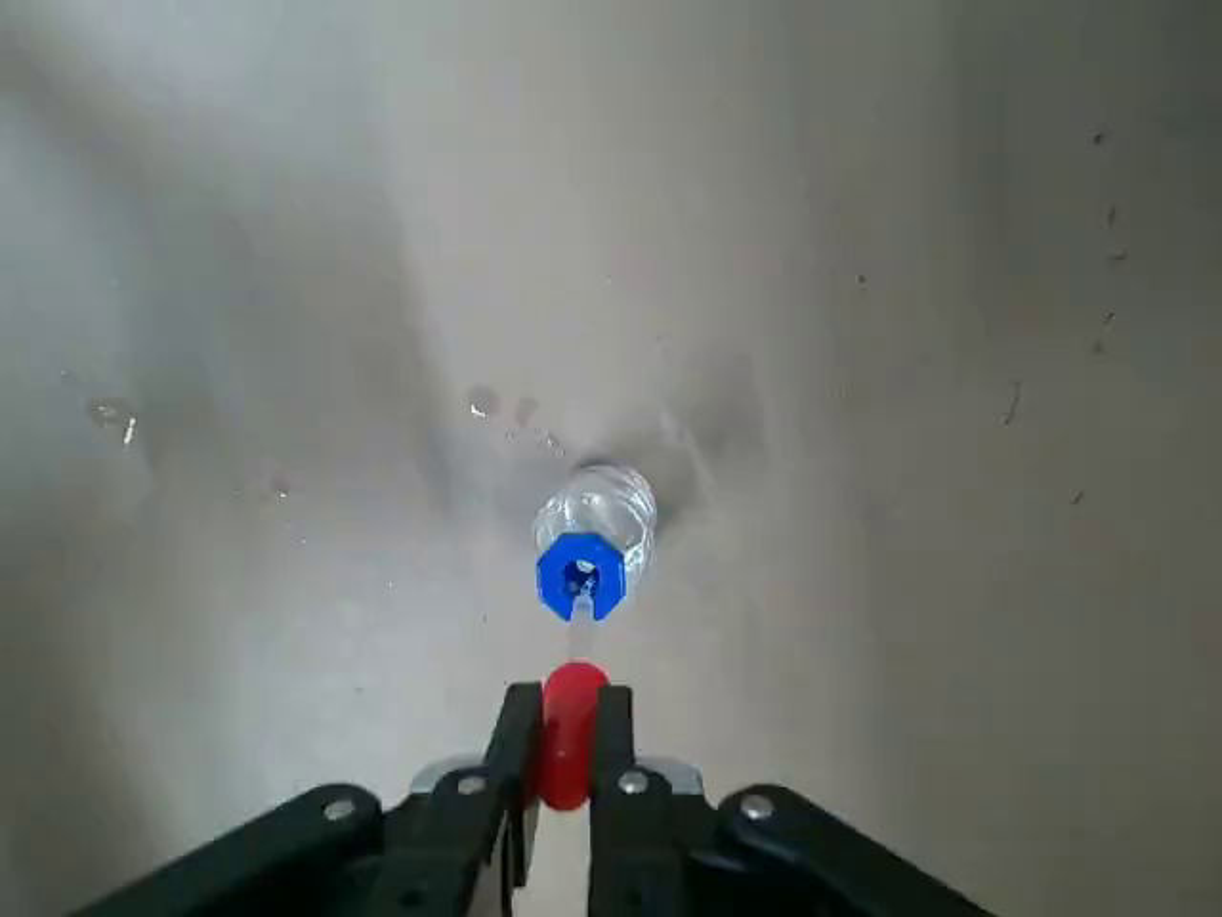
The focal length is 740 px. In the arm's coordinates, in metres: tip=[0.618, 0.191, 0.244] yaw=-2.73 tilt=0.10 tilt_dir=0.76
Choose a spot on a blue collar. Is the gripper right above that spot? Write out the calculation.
Blue collar: at (583, 568)
Going straight down, the gripper lands at: (630, 533)
Gap right in the picture: about -0.017 m
Gap up in the picture: about -0.009 m
Picture right, in the arm's axes = (cos(yaw), sin(yaw)) = (cos(-2.73), sin(-2.73)) = (-0.916, -0.400)
Picture up, in the arm's axes = (-sin(yaw), cos(yaw)) = (0.400, -0.916)
Move = gap right * picture right + gap up * picture up = -0.017 * (-0.916, -0.400) + (-0.009) * (0.400, -0.916) = (0.012, 0.015) m
Target = tip + move = (0.618, 0.191) + (0.012, 0.015) = (0.630, 0.206) m
Length of the move = sqrt(0.012^2 + 0.015^2) = 0.019 m
Lined up (within 0.02 m)? 0.019 < 0.02, so yes
